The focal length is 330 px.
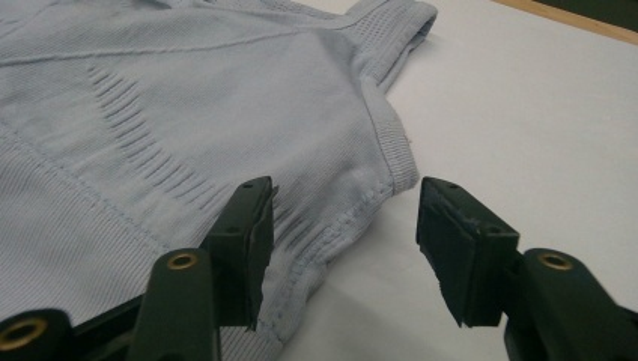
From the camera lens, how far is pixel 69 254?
0.405 feet

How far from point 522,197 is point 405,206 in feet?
0.21

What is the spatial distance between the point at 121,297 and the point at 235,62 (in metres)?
0.15

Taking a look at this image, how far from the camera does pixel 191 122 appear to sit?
0.18 meters

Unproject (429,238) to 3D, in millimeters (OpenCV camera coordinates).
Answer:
(31, 17, 93)

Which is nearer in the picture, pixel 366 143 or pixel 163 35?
pixel 366 143

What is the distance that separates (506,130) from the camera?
202 mm

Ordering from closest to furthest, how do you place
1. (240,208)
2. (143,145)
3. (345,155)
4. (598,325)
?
(598,325) → (240,208) → (345,155) → (143,145)

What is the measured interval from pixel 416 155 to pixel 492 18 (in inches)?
8.16

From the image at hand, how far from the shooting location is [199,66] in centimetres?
20.9

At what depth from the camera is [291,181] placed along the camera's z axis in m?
0.13

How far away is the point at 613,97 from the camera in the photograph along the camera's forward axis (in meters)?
0.24

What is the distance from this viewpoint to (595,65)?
0.861ft

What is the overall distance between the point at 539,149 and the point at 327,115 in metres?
0.13

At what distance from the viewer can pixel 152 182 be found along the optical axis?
15.5 centimetres

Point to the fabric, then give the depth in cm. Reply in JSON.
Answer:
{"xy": [187, 127], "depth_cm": 17.9}

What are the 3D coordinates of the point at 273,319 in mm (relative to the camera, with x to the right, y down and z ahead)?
(-14, 42, 99)

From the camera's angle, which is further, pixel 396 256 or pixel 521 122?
pixel 521 122
